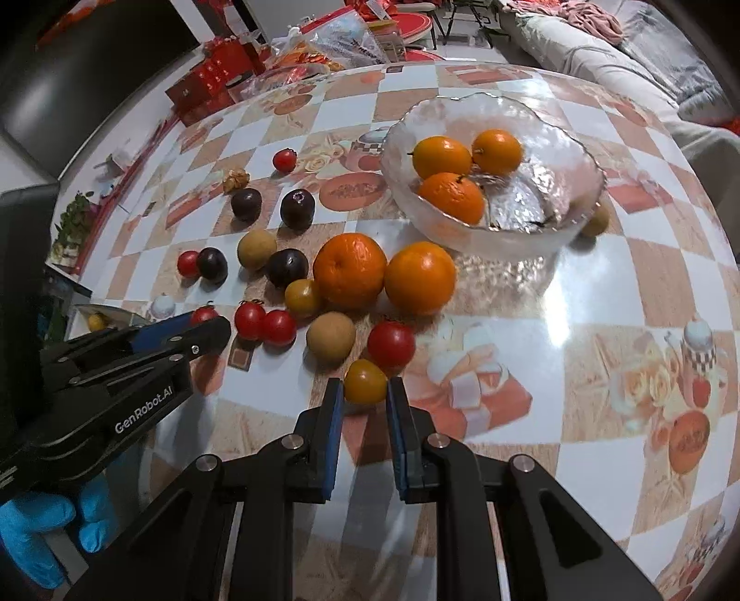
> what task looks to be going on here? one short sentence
A gripper is picking up small round fruit from a table.
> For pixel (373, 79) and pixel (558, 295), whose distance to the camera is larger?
Pixel (373, 79).
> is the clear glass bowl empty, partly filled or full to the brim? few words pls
partly filled
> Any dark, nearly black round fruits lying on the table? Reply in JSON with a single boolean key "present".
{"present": true}
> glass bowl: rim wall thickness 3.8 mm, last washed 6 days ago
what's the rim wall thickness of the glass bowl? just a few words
3.8 mm
